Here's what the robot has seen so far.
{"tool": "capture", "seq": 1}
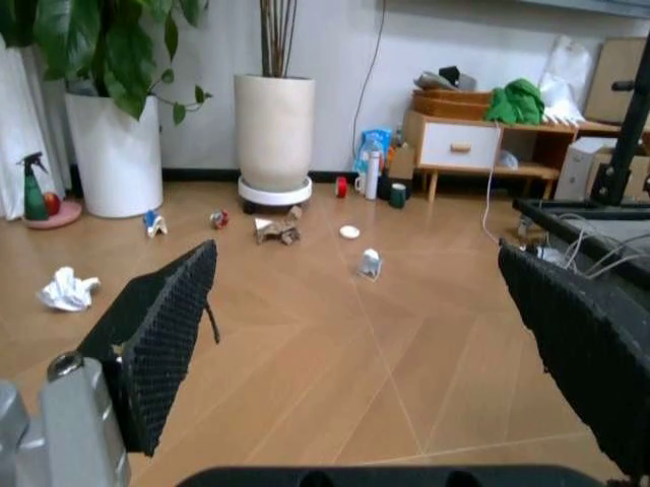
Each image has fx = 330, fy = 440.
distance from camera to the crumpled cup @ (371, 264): 4.1 feet
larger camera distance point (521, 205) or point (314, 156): point (314, 156)
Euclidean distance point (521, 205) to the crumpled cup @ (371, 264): 2.9 feet
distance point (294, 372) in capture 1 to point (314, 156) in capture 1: 4.7 feet
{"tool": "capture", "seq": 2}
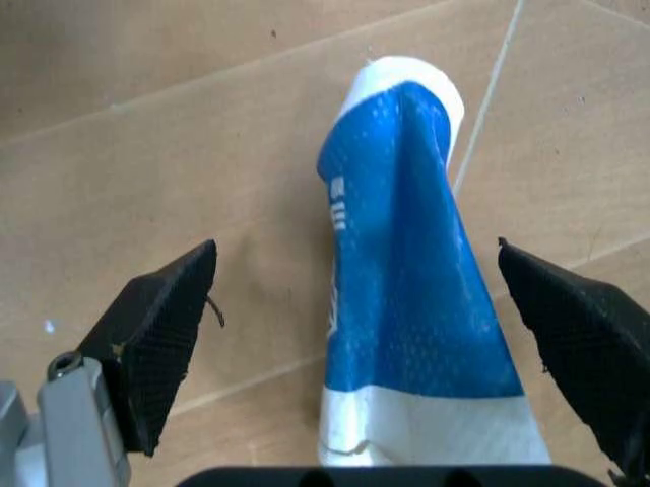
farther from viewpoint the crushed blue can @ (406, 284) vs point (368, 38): point (368, 38)
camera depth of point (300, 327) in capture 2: 0.5 feet
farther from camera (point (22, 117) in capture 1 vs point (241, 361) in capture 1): point (22, 117) in capture 1
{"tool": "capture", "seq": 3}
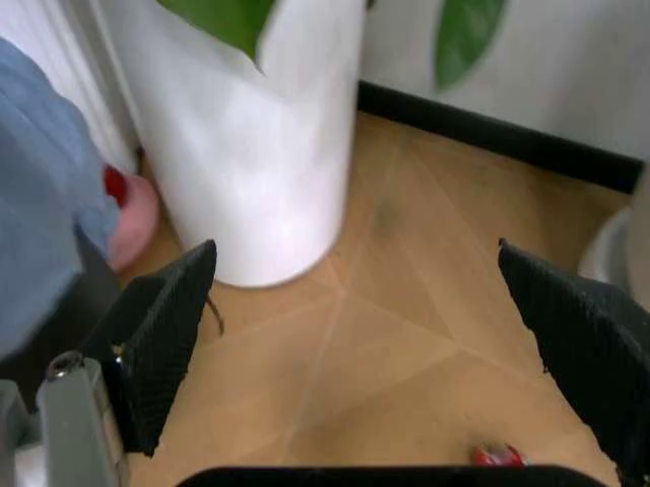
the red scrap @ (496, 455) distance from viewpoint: 1.4 feet
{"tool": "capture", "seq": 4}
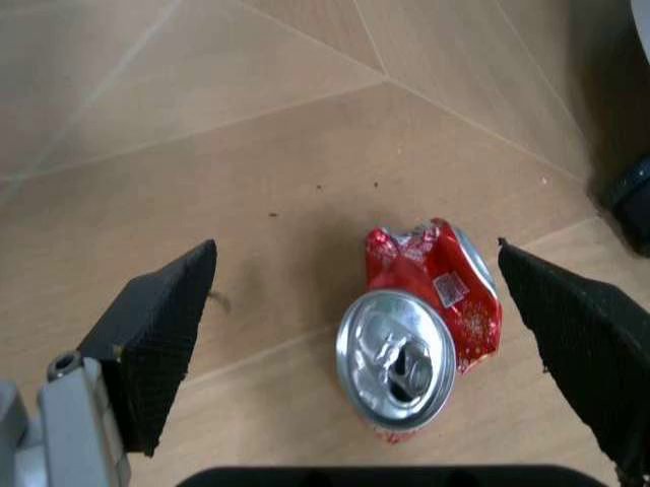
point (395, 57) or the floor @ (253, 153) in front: the floor @ (253, 153)
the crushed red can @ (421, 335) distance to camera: 0.5 feet
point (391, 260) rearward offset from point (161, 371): 0.3 feet
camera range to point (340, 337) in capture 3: 1.7 feet
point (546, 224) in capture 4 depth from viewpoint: 0.8 feet
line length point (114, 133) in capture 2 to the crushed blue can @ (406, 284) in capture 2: 0.6 feet
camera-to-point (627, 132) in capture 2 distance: 0.6 feet
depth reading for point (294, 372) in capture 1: 2.8 feet
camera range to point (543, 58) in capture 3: 2.2 feet
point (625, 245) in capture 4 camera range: 0.8 feet
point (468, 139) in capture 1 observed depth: 6.3 feet
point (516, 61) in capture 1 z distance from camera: 7.1 feet
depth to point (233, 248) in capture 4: 0.7 feet
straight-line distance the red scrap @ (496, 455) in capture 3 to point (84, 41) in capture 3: 2.6 feet
